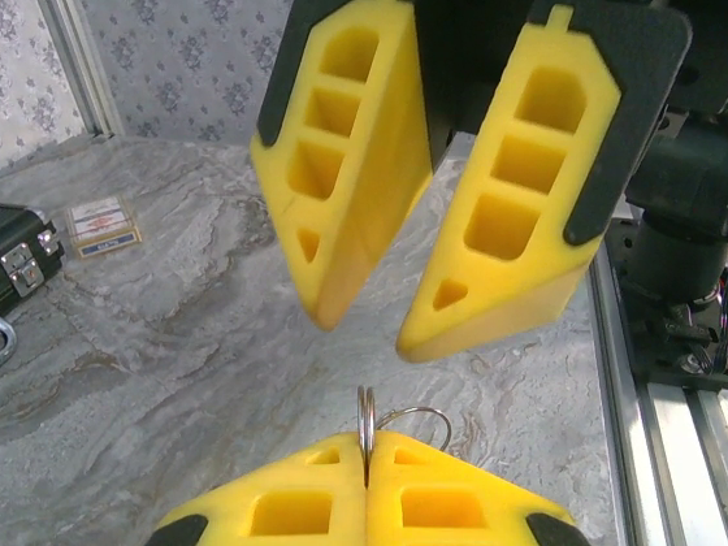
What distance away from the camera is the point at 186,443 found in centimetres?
31.5

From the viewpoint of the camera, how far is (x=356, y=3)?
98 mm

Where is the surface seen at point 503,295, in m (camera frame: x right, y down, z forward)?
(0.024, 0.004, 0.087)

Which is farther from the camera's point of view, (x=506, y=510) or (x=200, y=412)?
(x=200, y=412)

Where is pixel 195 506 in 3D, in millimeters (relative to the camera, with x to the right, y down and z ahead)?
(-22, 31, 66)

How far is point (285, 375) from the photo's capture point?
35.8 cm

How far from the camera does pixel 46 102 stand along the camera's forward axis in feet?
2.412

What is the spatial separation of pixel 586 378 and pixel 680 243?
11.5cm

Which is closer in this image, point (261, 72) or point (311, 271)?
point (311, 271)

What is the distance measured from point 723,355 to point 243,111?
668 millimetres

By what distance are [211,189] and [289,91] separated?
517 mm

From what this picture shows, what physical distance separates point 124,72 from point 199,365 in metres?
0.613

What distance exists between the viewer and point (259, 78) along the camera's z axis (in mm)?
727

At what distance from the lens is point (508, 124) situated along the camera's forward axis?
0.286 ft

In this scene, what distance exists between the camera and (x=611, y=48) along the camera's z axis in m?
0.083

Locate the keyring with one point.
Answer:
[365, 414]

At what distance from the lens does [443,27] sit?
114 mm

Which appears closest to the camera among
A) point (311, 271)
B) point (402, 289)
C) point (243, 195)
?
point (311, 271)
